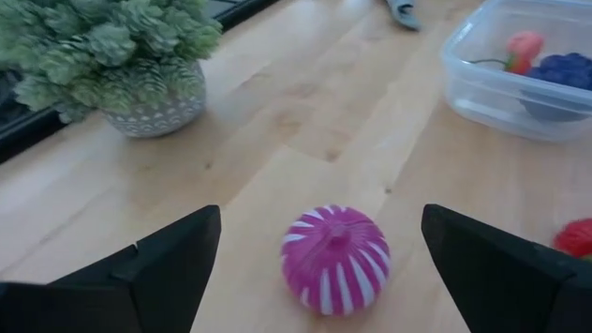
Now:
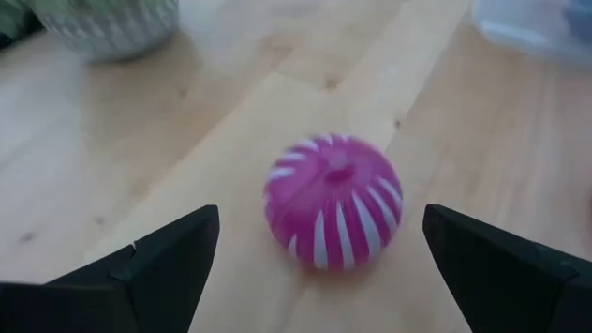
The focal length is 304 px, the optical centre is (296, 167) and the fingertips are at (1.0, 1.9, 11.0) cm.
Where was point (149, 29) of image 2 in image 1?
[183, 113]
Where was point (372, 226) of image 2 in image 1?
[366, 281]
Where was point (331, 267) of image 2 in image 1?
[335, 314]
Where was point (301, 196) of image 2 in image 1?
[310, 257]
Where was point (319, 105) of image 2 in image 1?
[323, 175]
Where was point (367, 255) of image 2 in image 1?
[363, 304]
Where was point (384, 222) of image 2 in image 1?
[375, 278]
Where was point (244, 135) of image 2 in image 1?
[261, 202]
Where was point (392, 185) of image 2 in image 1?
[380, 248]
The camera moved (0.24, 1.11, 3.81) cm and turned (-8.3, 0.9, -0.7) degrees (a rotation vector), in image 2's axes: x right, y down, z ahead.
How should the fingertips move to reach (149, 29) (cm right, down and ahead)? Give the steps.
In image 1: (183, 113)
Lens distortion: small
With the camera's turn undone = (183, 113) rotated by (8.3, -0.9, 0.7) degrees = (174, 64)
Disparity in y = 64 - 29 = 35 px
Pixels from centre = 64 - 167 = -103 px
Depth = (focal length · move down - pixels from centre · move ahead) / disparity = (304 · 1.11 - (-103) · 3.81) / 35 = (337.44 - (-392.43)) / 35 = 729.87 / 35 = 20.9 cm
Right of the camera ≈ -10.2 cm
Down from the camera ≈ -9.5 cm
From the fingertips = (right, down, depth) - fingertips = (-10.2, -9.5, 20.9) - (1.0, 1.9, 11.0) = (-11.2, -11.4, 9.9) cm
Between the fingers? no
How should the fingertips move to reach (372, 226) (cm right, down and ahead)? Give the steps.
In image 1: (366, 281)
Lens distortion: small
With the camera's turn undone = (366, 281) rotated by (8.3, -0.9, 0.7) degrees = (357, 234)
Disparity in x = 357 - 372 = -15 px
Pixels from centre = 357 - 296 = 61 px
Depth = (focal length · move right - pixels from centre · move ahead) / disparity = (304 · 0.24 - 61 · 3.81) / (-15) = (72.96 - 232.41) / (-15) = -159.45 / (-15) = 10.6 cm
Right of the camera = (x - centre x) · depth / focal length = (372 - 296) · 10.6 / 304 = 2.6 cm
Down from the camera = (y - centre y) · depth / focal length = (226 - 167) · 10.6 / 304 = 2.1 cm
From the fingertips = (right, down, depth) - fingertips = (2.6, 2.1, 10.6) - (1.0, 1.9, 11.0) = (1.6, 0.2, -0.4) cm
Between the fingers? yes
